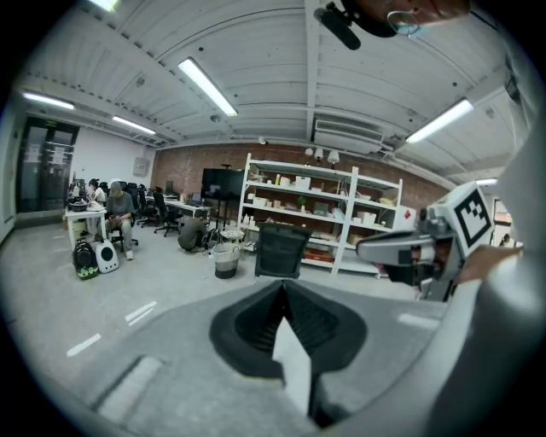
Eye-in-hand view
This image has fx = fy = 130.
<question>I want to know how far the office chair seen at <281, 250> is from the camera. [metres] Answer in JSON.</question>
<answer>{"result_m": 1.209}</answer>
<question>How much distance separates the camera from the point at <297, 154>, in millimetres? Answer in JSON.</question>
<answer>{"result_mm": 2711}</answer>
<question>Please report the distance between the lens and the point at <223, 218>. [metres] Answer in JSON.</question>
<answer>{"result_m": 2.698}</answer>
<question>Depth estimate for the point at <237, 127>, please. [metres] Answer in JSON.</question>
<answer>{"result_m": 2.742}</answer>
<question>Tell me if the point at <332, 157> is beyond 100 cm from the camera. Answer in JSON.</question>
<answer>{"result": true}</answer>
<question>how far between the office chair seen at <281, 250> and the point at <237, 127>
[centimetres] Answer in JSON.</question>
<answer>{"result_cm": 312.5}</answer>
